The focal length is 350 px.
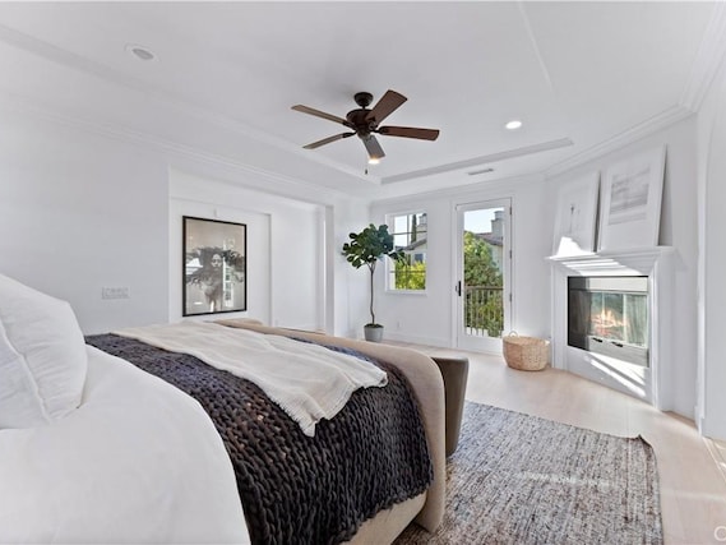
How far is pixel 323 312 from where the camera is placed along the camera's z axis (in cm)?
619

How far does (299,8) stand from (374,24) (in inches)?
15.6

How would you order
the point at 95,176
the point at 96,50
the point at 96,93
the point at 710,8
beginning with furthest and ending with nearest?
the point at 95,176 > the point at 96,93 > the point at 96,50 > the point at 710,8

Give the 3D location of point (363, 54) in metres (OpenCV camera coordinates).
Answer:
(0.00, -1.33, 2.12)

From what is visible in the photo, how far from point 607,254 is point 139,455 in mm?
3686

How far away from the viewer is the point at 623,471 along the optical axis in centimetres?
189

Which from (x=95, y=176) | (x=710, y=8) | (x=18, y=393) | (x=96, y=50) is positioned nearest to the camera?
(x=18, y=393)

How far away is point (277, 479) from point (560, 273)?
397 centimetres

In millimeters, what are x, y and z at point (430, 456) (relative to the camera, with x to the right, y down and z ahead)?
(278, 748, 1409)

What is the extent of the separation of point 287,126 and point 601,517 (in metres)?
3.40

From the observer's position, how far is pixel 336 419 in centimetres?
110

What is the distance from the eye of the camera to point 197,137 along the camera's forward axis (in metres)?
3.27

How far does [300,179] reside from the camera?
15.1ft

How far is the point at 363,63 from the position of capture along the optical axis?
2202mm

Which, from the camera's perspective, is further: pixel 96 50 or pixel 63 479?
pixel 96 50

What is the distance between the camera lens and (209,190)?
496 centimetres

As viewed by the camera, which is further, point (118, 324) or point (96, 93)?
point (118, 324)

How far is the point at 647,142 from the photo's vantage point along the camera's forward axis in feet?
9.74

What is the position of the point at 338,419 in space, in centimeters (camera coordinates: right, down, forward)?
(-7, 46, 110)

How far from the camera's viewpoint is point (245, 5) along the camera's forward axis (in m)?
1.78

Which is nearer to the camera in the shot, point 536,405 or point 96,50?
point 96,50

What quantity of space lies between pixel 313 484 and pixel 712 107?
3.19 meters

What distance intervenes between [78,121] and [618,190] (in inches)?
188
